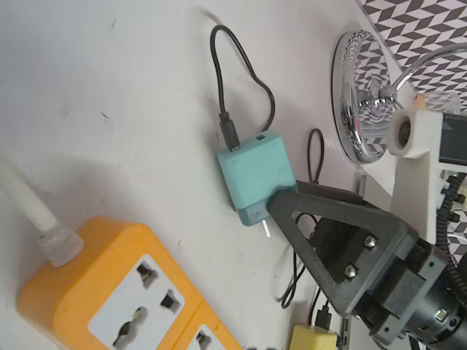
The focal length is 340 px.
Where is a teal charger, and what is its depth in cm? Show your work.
Location: (255, 165)
Endpoints: (228, 188), (291, 166)
Size in pixels = √((291 - 228)² + (188 - 166)²) = 67 px
Real size ≈ 4.4 cm
Distance from the camera = focal length · real size / size in pixels = 340 · 4.4 / 67 = 22.3 cm
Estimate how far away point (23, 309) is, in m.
0.13
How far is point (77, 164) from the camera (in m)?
0.15
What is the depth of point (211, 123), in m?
0.22
